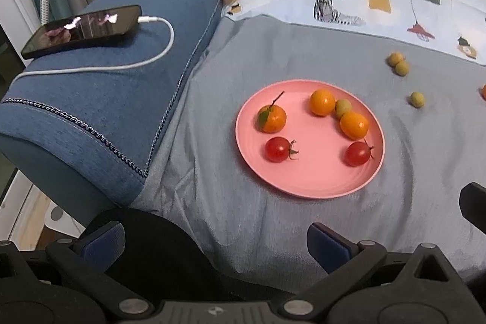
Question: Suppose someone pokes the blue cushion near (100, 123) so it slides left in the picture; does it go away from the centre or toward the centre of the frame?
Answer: away from the centre

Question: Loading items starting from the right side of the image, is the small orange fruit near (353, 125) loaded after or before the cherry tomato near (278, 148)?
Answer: before

